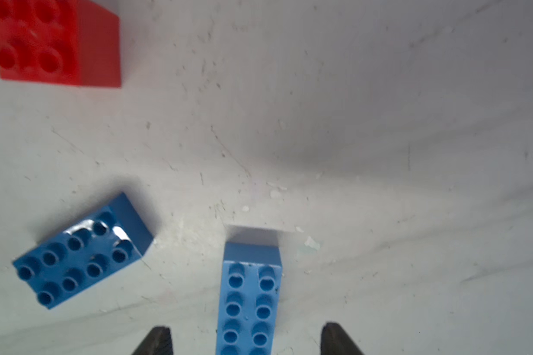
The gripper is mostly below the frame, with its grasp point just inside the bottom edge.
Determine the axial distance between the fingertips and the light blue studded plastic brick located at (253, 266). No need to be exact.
2in
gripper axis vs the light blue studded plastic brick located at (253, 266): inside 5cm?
yes
